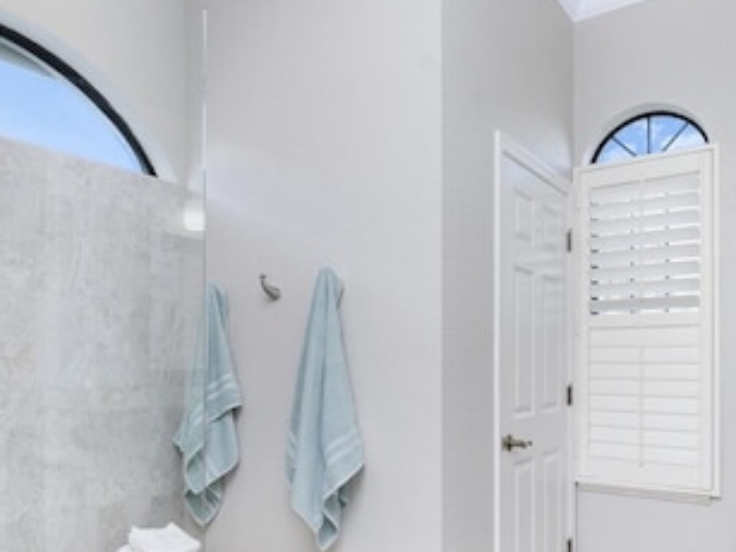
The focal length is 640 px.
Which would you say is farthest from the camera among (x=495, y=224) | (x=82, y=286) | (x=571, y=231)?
(x=571, y=231)

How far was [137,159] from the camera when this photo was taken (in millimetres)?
2720

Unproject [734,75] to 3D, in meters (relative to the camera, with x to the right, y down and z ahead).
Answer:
(1.57, -0.83, 2.84)

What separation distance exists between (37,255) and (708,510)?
2754 millimetres

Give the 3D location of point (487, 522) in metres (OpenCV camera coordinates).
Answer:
(0.43, 0.89, 2.19)

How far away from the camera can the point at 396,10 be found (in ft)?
7.36

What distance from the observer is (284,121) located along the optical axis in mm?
2515

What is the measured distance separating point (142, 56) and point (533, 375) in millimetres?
2050

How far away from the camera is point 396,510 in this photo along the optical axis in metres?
2.03

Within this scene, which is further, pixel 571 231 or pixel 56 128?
pixel 571 231

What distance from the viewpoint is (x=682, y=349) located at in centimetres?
276

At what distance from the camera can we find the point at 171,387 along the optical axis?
212 cm

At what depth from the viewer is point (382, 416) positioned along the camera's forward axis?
2106mm

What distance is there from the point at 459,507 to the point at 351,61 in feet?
5.14

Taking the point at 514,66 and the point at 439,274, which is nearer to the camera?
the point at 439,274

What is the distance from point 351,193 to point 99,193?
2.66 feet

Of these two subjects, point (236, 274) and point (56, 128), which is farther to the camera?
point (236, 274)

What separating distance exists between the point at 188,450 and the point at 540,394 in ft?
4.69

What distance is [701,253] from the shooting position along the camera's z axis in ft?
9.14

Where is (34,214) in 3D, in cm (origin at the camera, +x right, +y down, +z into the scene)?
(-97, -16, 193)

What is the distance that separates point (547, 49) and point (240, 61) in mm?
1324

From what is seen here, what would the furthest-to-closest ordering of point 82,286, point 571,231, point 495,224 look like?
point 571,231 > point 495,224 > point 82,286

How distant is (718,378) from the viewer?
2677mm
